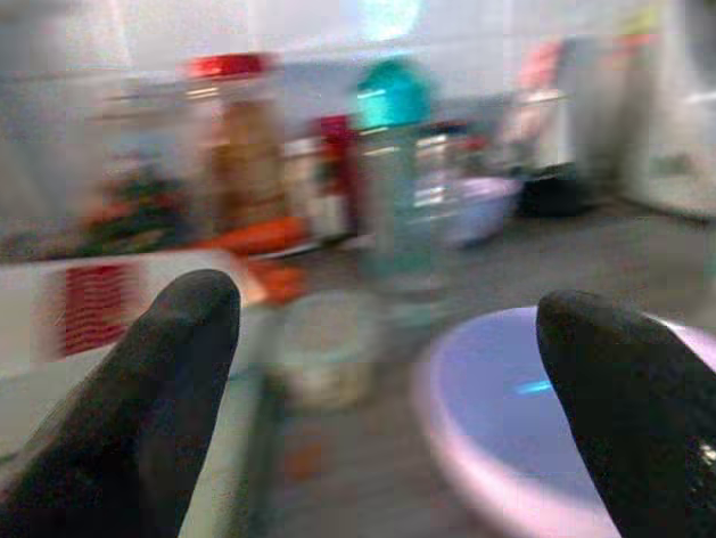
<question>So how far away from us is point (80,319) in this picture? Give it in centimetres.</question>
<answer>29.1 centimetres</answer>
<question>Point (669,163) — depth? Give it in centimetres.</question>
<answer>56.1 centimetres</answer>
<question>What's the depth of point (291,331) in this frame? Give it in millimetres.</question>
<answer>320 millimetres</answer>
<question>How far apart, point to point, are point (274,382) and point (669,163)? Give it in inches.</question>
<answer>21.4 inches</answer>
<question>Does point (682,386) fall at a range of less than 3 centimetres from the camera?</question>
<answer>No</answer>
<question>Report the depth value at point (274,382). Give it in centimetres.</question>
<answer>30.3 centimetres</answer>
